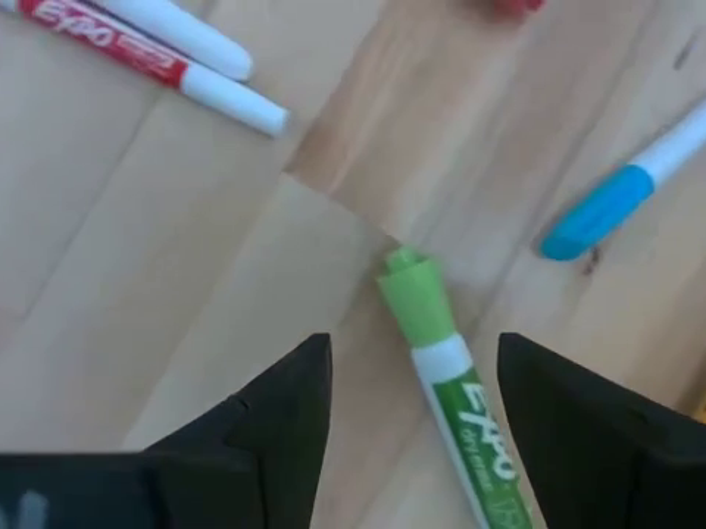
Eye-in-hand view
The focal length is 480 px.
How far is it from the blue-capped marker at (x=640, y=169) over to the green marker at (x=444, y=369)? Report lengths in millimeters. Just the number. 88
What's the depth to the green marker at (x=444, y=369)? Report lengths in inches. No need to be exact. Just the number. 5
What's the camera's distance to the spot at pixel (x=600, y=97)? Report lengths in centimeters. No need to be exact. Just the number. 16
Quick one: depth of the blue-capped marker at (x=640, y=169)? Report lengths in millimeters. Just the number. 146
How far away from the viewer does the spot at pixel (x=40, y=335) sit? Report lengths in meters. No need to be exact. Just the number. 0.15
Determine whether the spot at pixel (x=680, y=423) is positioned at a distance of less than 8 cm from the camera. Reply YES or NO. YES
